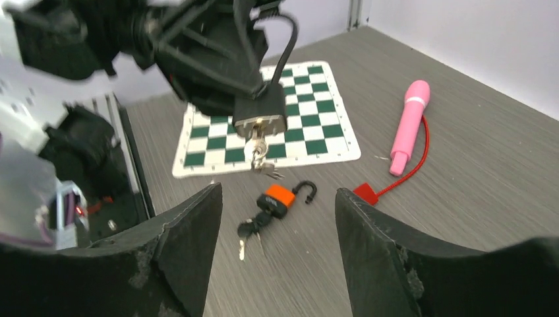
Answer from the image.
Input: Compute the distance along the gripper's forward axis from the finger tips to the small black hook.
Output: 182 mm
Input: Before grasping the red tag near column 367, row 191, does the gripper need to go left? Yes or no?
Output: No
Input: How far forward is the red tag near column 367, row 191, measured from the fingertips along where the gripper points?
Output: 148 mm
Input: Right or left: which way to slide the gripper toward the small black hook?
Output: Right
